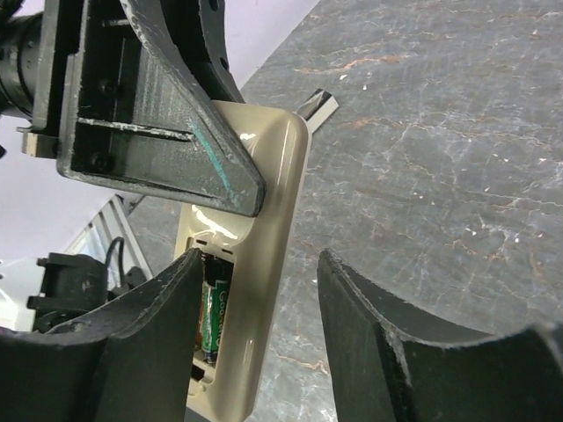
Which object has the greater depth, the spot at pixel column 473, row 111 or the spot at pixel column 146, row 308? the spot at pixel column 473, row 111
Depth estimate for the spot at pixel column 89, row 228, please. approx. 69.7 cm
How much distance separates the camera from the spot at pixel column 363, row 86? approx. 48.8 cm
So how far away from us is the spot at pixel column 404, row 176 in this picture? approx. 39.3 cm
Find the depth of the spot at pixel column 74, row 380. approx. 5.0 cm
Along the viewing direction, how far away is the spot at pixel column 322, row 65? approx. 55.6 cm
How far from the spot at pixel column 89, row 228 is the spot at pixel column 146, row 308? approx. 69.5 cm
